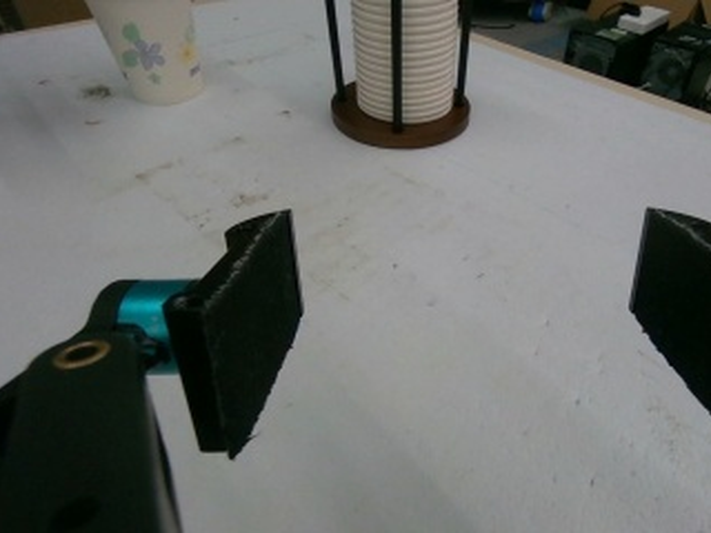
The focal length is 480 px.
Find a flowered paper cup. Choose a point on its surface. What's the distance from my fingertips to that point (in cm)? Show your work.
Where the fingertips would meet: pixel (466, 294), depth ≈ 11.2 cm
Flowered paper cup: pixel (145, 27), depth ≈ 33.8 cm
Ahead = object depth - fingertip depth = 33.8 - 11.2 = 22.6 cm
Right of the fingertips ≈ -20.8 cm
Down from the fingertips ≈ -17.5 cm
Straight-line distance = √(ahead² + right² + down²) = √(22.6² + (-20.8)² + (-17.5)²) = 35.4 cm
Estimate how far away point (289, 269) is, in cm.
11.2
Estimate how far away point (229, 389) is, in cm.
7.7
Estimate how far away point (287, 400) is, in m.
0.193
